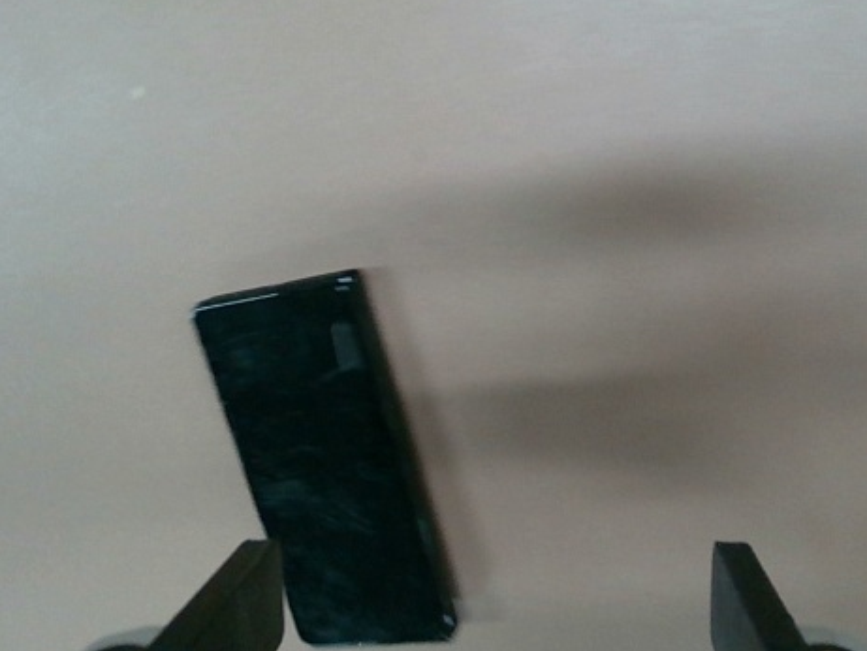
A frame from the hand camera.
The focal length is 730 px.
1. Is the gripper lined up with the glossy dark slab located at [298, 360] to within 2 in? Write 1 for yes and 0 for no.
0
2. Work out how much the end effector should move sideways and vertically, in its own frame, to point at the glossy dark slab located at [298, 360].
left 3.3 in, up 0.9 in
